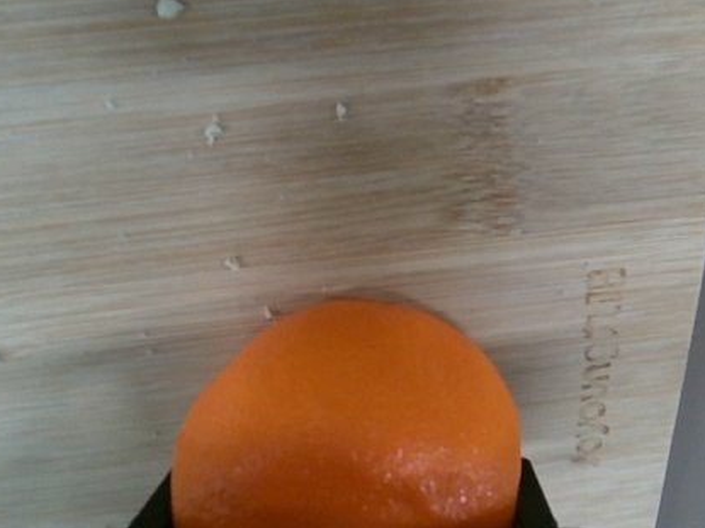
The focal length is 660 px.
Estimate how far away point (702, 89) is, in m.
0.140
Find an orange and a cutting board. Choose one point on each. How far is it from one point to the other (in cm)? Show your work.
Orange: pixel (345, 476), depth: about 11.5 cm
Cutting board: pixel (444, 101), depth: about 13.5 cm
Gap across the image: about 7.2 cm
Depth gap = 13.5 - 11.5 = 2.0 cm
Distance = sqrt(gap across the image^2 + depth gap^2) = sqrt(7.2^2 + 2.0^2) = 7.5 cm
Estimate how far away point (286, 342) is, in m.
0.134
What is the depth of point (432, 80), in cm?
13.3
